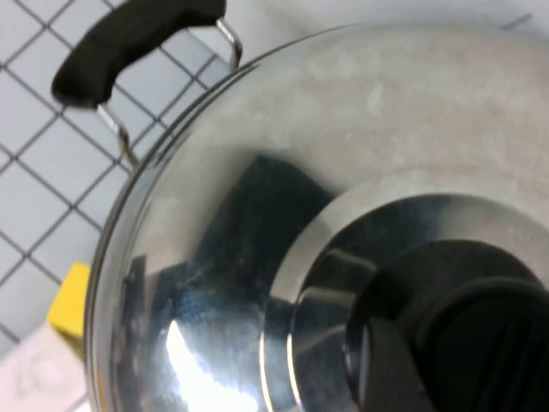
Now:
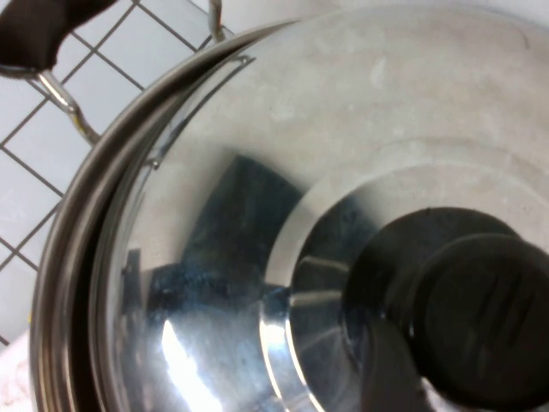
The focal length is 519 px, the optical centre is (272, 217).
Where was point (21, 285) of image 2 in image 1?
[31, 286]
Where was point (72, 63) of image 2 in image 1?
hidden
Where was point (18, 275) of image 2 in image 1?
[30, 278]
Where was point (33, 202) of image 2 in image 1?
[43, 210]
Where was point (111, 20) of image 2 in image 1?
hidden
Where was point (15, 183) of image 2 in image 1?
[27, 193]
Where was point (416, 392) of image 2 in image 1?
on the gripper
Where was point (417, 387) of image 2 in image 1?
on the gripper
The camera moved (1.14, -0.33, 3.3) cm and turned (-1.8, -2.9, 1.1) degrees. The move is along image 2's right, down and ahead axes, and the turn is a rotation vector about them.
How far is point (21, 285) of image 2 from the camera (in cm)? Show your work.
Match in image 1: (31, 286)
Lens distortion: small
Without the rotation = (31, 286) rotated by (1.8, 2.9, -1.1) degrees = (64, 272)
Shift in x = 64 − 21 = 43 px
Pixels from centre = 64 − 272 = -208 px
Depth = (focal length × move right − pixels from centre × move ahead) ÷ shift = (519 × 1.14 − (-208) × 3.3) ÷ 43 = (591.66 − (-686.4)) ÷ 43 = 1278.06 ÷ 43 = 29.7 cm
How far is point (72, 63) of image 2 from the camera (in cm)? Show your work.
Match in image 1: hidden, so can't triangulate
Depth by eye ≈ 32.2 cm
